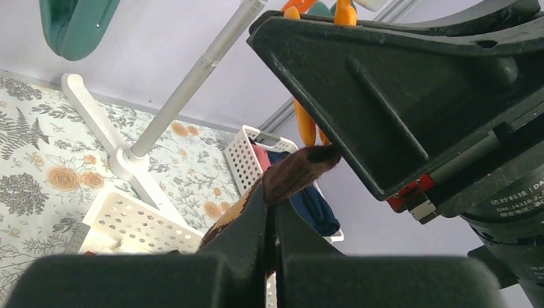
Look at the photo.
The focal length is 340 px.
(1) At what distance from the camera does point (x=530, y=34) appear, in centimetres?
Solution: 11.1
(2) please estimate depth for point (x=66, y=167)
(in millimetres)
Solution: 495
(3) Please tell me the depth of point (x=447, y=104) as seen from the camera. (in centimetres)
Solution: 12.5
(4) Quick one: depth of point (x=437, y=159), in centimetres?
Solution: 12.4
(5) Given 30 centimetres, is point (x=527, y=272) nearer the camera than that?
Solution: yes
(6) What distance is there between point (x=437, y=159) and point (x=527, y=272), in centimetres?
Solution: 10.7
